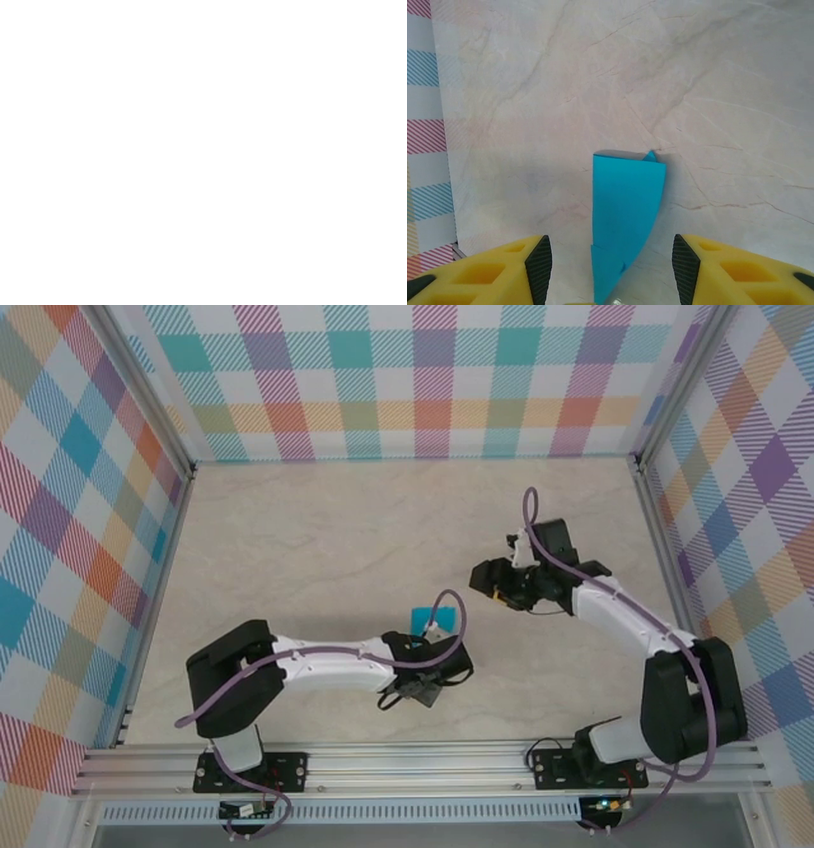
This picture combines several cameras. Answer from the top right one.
- Say the depth of the surface at (631, 140).
(a) 5.4 centimetres
(b) 11.0 centimetres
(c) 46.2 centimetres
(d) 22.6 centimetres
- d
- Judge whether the checked wall at (426, 127) lies more than 100 centimetres away from the camera.
(a) Yes
(b) No
- b
- The paper plane at (626, 198) and the surface at (716, 16): distance?
(a) 7.9 centimetres
(b) 15.8 centimetres
(c) 63.8 centimetres
(d) 31.8 centimetres
- b
- If you measured straight from the surface at (631, 140) to the checked wall at (426, 127) with a ruler, what would you get?
(a) 65.0 centimetres
(b) 103.5 centimetres
(c) 164.9 centimetres
(d) 40.8 centimetres
- a
- What distance is the surface at (605, 129) from the camera at?
(a) 24.7 centimetres
(b) 12.2 centimetres
- a
- From this vantage point, how far off is the paper plane at (626, 198)?
(a) 11.7 centimetres
(b) 23.2 centimetres
(c) 5.9 centimetres
- b
